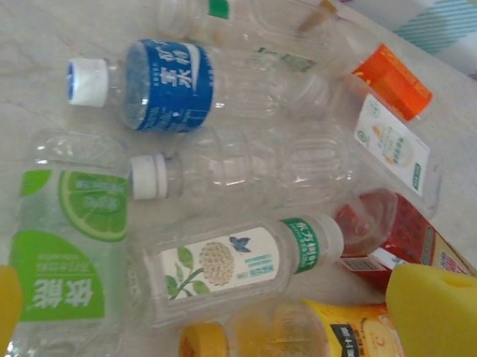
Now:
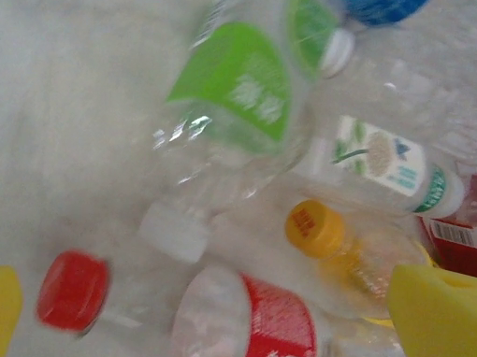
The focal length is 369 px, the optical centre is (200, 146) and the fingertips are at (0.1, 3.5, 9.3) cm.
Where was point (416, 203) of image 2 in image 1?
[285, 278]
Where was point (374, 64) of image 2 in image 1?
[193, 170]
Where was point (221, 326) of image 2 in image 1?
out of view
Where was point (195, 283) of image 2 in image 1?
out of view
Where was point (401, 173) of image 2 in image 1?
[251, 265]
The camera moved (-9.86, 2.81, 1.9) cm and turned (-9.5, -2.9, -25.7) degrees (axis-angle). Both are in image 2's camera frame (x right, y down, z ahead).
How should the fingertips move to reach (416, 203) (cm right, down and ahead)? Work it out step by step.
In image 1: (285, 278)
Lens distortion: small
Corrected for the turn = (285, 278) rotated by (9.5, 2.9, 25.7) degrees = (249, 241)
Shift in x = 249 - 416 = -167 px
Pixels from centre = 249 - 200 = 49 px
Depth = (focal length * move right - pixels from centre * move ahead) / shift = (369 * (-9.86) - 49 * 1.9) / (-167) = (-3638.34 - 93.1) / (-167) = -3731.44 / (-167) = 22.3 cm
Right of the camera: about 13.2 cm
Down from the camera: about 3.5 cm
Offset = (right, down, depth) - fingertips = (13.2, 3.5, 22.3) - (0.1, 3.5, 9.3) = (13.1, 0.0, 13.0) cm
Is that point where the fingertips would close? no
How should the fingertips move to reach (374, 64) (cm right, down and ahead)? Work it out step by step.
In image 1: (193, 170)
Lens distortion: small
Corrected for the turn = (193, 170) rotated by (9.5, 2.9, 25.7) degrees = (215, 109)
Shift in x = 215 - 374 = -159 px
Pixels from centre = 215 - 200 = 15 px
Depth = (focal length * move right - pixels from centre * move ahead) / shift = (369 * (-9.86) - 15 * 1.9) / (-159) = (-3638.34 - 28.5) / (-159) = -3666.84 / (-159) = 23.1 cm
Right of the camera = (x - centre x) * depth / focal length = (374 - 200) * 23.1 / 369 = 10.9 cm
Down from the camera = (y - centre y) * depth / focal length = (64 - 146) * 23.1 / 369 = -5.1 cm
Offset = (right, down, depth) - fingertips = (10.9, -5.1, 23.1) - (0.1, 3.5, 9.3) = (10.8, -8.6, 13.8) cm
Is that point where the fingertips would close? no
